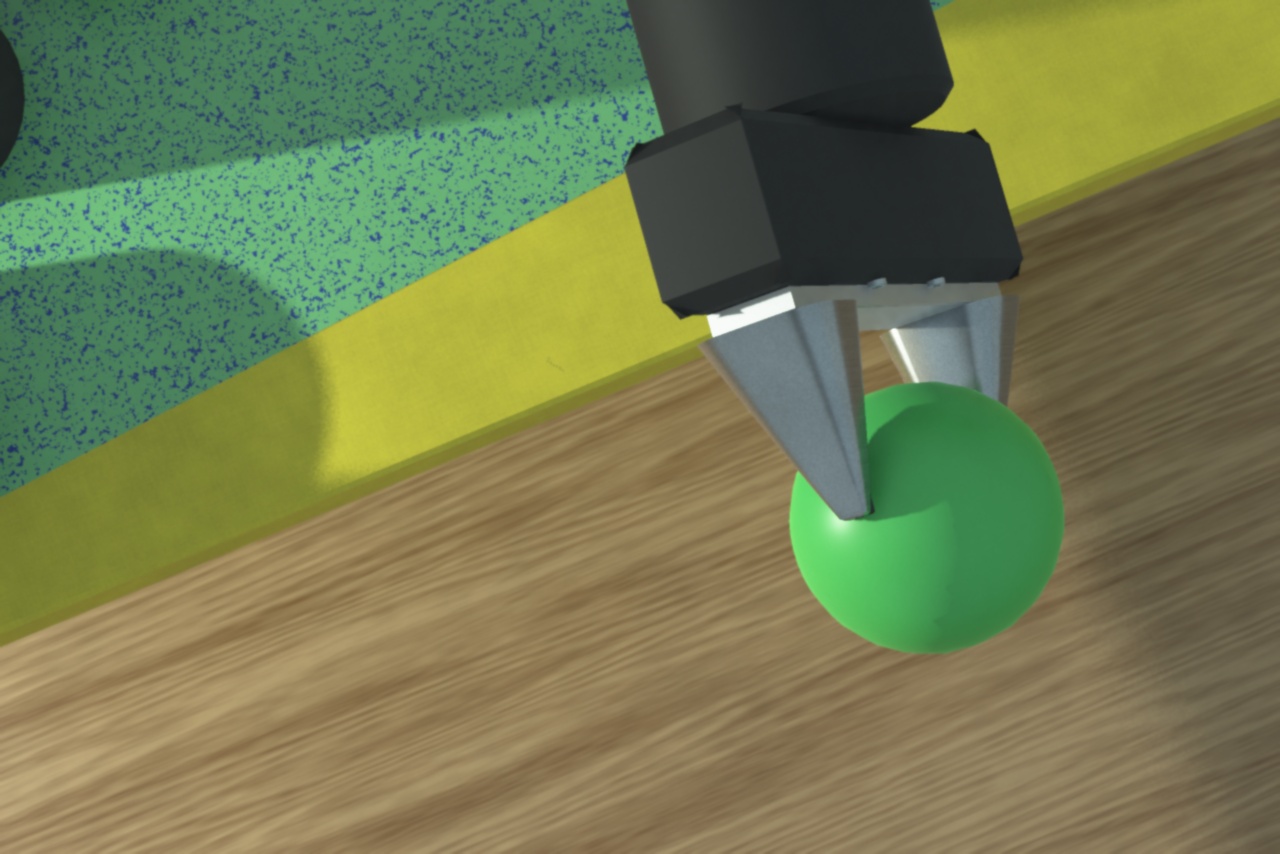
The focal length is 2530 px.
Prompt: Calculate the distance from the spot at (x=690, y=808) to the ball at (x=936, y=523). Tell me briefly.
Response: Close to 96.2 centimeters.

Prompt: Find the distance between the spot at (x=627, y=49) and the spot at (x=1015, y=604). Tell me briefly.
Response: That's roughly 38.2 centimeters.

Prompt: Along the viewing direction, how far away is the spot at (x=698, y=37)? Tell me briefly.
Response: Around 60.6 centimeters.

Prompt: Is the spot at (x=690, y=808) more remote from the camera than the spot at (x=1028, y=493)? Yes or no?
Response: Yes

